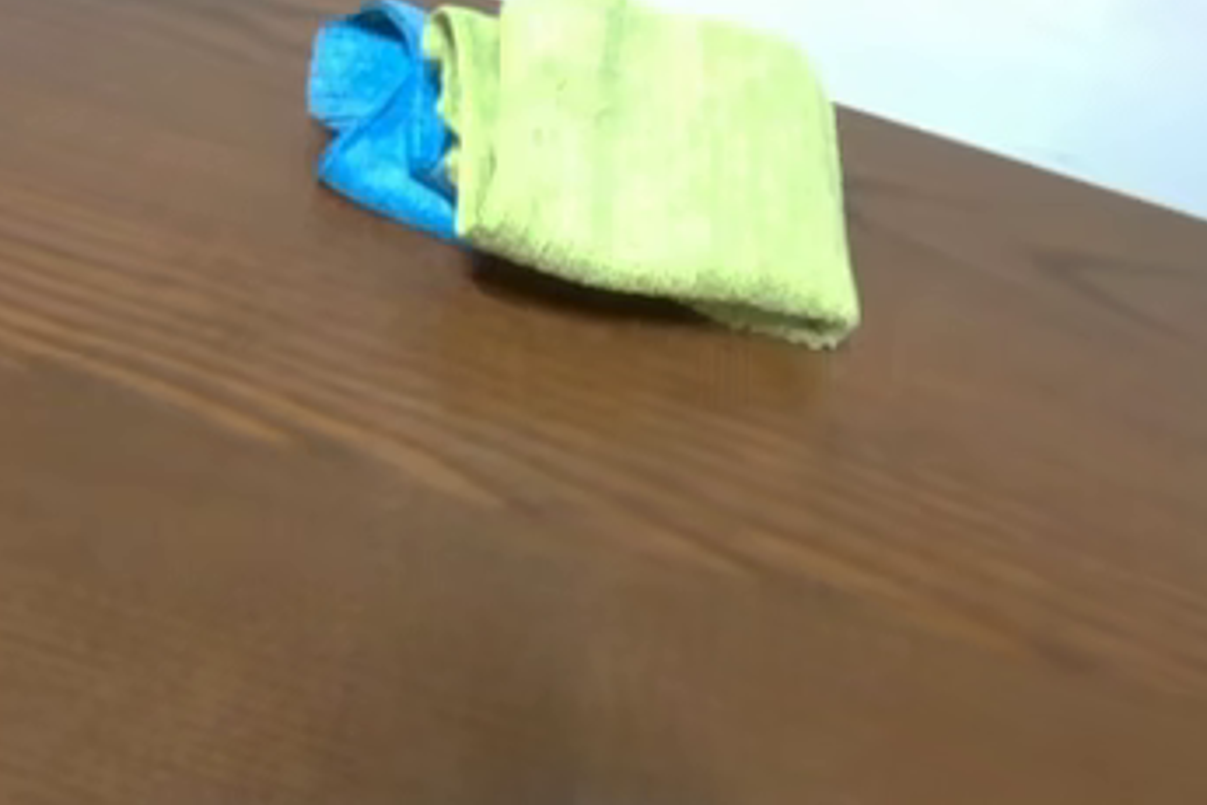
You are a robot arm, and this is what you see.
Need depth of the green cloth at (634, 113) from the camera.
Approximately 390 millimetres.
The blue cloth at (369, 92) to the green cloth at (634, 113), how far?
Around 106 millimetres.
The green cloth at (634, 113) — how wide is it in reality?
I'd say 146 millimetres.
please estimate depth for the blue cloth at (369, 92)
424 millimetres, roughly.
